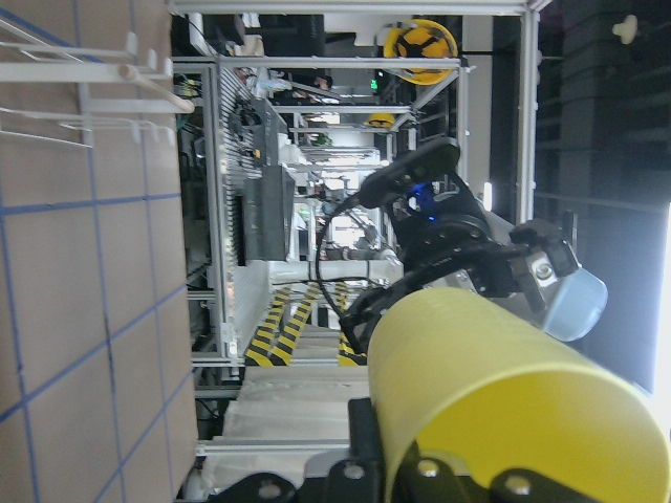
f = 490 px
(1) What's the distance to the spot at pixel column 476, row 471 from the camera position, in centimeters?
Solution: It's 17.9 centimeters away.
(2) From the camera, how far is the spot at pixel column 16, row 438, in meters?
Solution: Somewhere near 0.605 meters.
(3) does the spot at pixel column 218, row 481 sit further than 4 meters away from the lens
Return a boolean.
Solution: False
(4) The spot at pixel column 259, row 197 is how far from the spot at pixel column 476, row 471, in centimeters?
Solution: Roughly 195.7 centimeters.
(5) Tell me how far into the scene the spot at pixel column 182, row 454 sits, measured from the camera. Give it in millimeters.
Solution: That's 1280 millimeters.
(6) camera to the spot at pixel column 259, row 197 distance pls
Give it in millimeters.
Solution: 2071 millimeters.
